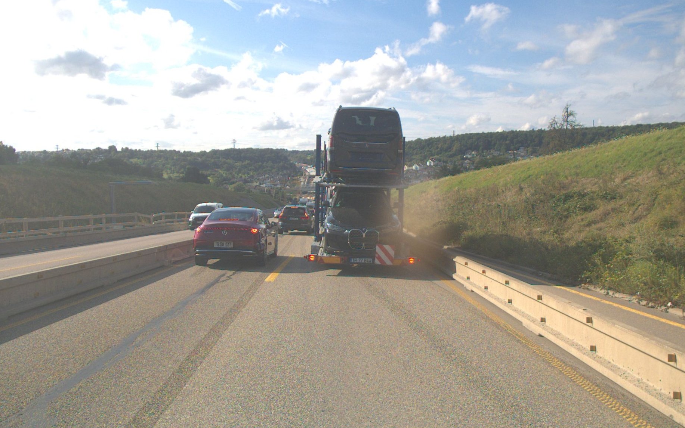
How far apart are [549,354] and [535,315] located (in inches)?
58.9

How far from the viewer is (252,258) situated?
48.0 ft

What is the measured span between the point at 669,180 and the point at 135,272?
702 inches

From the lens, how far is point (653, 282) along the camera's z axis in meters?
10.2

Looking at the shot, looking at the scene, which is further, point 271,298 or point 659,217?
point 659,217

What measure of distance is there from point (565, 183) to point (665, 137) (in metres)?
5.90

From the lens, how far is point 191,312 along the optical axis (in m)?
8.81

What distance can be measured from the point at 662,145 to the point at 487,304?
27733 mm

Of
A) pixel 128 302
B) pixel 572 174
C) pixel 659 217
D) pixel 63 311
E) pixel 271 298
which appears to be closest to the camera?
pixel 63 311

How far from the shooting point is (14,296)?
27.2 ft

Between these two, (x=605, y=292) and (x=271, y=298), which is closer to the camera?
(x=271, y=298)

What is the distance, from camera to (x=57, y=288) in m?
9.55

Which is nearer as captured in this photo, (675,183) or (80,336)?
(80,336)

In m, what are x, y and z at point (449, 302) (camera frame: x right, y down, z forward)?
(1.78, 1.40, 10.00)

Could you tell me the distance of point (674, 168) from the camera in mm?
24373

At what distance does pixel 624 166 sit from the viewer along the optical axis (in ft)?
108

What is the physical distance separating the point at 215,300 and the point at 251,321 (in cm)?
199

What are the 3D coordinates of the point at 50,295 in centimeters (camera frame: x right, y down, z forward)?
(-445, 119, 924)

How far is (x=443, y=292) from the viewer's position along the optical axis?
36.5ft

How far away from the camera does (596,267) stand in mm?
12069

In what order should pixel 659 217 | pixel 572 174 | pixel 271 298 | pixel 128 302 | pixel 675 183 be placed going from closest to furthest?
1. pixel 128 302
2. pixel 271 298
3. pixel 659 217
4. pixel 675 183
5. pixel 572 174

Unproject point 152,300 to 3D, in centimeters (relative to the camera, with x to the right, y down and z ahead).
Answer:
(-308, 134, 979)

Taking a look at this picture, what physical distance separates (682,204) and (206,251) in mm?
13160
